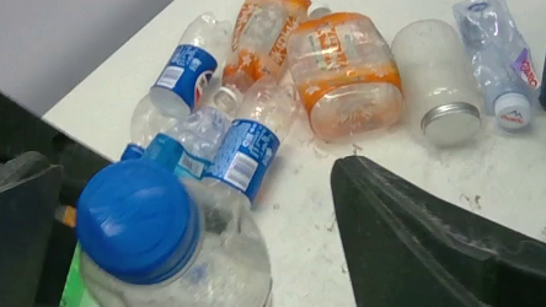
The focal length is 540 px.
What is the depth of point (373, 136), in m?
0.577
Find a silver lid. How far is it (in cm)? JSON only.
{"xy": [451, 118], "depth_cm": 50.5}
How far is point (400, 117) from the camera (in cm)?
58.4
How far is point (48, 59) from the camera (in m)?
0.775
